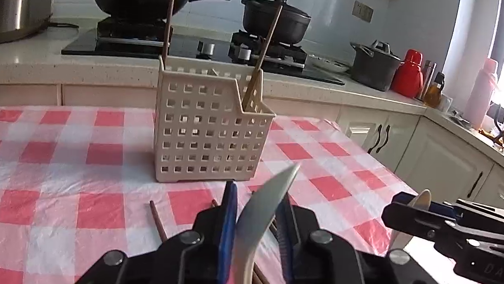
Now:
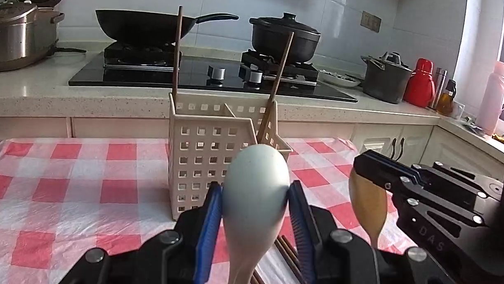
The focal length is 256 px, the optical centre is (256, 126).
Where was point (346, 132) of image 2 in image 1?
[331, 113]
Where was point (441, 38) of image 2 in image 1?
[432, 32]
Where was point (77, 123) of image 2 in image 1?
[68, 91]
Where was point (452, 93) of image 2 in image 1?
[440, 86]
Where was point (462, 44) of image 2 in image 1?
[453, 39]
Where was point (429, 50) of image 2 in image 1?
[419, 42]
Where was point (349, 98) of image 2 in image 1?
[337, 81]
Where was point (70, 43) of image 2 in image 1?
[64, 18]
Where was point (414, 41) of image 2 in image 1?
[405, 33]
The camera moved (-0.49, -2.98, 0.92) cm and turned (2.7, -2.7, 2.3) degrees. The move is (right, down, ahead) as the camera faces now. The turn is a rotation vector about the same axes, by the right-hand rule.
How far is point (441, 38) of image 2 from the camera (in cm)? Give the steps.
Same point in image 1: (432, 32)
Lens distortion: too large to triangulate
Depth by eye ≈ 110.0 cm
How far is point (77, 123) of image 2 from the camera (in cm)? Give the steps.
Same point in image 1: (68, 91)
Lens distortion: too large to triangulate
Depth by eye ≈ 40.8 cm
